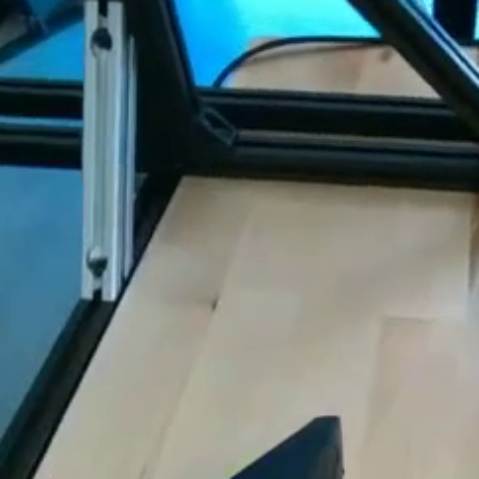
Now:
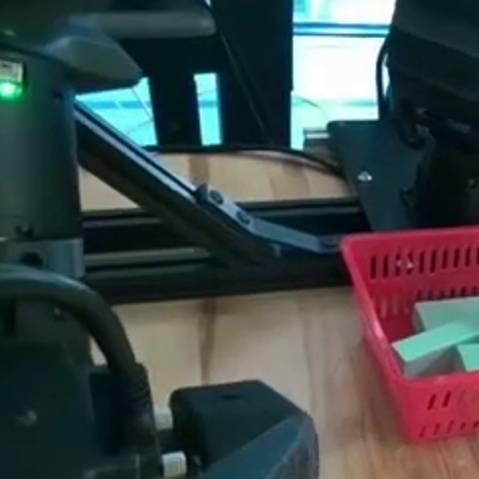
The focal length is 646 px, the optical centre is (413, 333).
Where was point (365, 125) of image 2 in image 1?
out of view
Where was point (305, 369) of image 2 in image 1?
out of view
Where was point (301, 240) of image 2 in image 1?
out of view
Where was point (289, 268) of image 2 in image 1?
out of view
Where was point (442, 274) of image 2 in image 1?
out of view
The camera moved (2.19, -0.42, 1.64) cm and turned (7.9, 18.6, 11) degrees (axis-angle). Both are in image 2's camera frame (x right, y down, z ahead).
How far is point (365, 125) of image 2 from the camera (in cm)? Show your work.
In image 1: out of view, so can't triangulate
Estimated depth ~ 52.7 cm
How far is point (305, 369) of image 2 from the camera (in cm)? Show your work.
In image 1: out of view, so can't triangulate
Estimated depth ~ 35.0 cm
